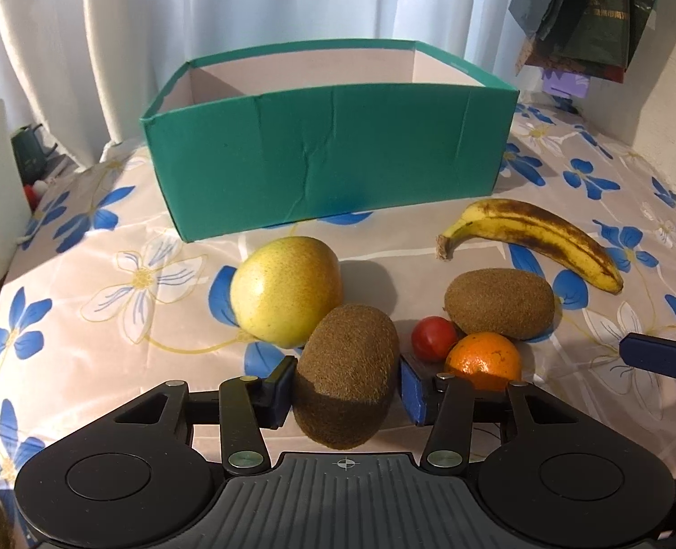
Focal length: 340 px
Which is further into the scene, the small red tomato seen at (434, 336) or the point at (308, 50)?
the point at (308, 50)

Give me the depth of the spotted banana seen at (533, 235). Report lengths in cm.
23 centimeters

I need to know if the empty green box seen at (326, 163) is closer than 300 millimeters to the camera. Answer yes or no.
yes

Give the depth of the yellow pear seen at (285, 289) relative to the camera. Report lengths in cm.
16 centimeters

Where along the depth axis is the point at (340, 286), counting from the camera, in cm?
18 centimeters

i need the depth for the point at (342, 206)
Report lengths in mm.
261 millimeters

